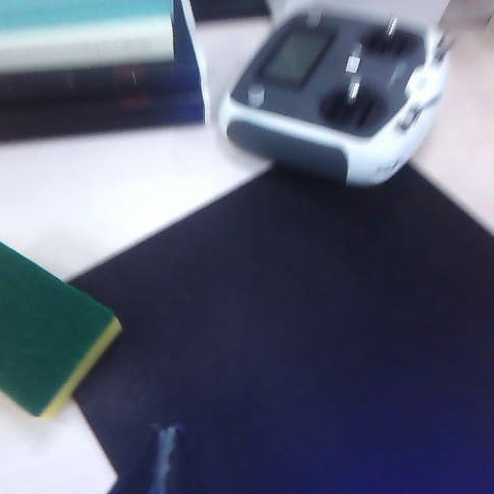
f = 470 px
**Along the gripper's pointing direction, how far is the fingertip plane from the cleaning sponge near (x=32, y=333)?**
6.0 inches.

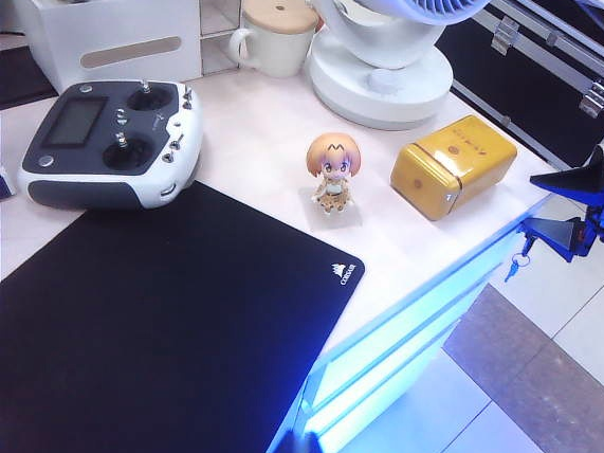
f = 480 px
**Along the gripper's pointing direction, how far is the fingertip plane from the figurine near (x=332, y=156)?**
15.4 inches.

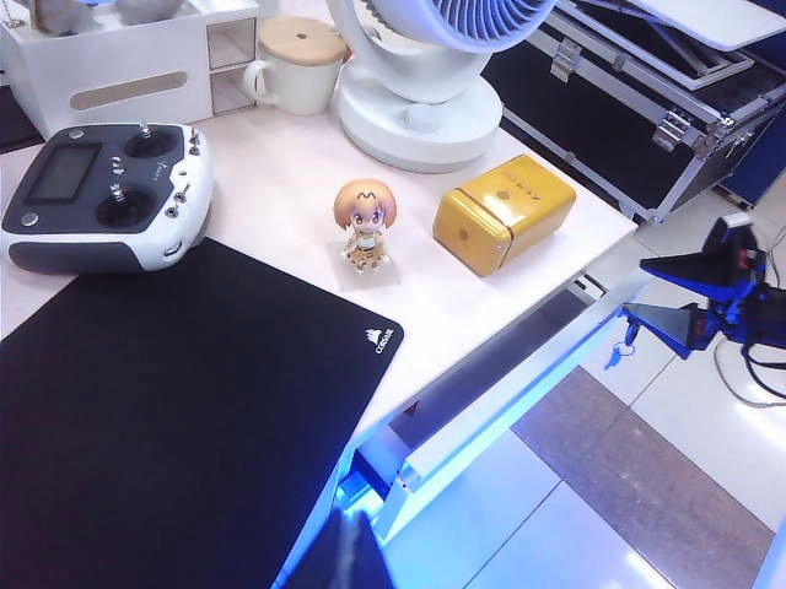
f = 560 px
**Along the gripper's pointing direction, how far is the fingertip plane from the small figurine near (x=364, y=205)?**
15.3 inches.

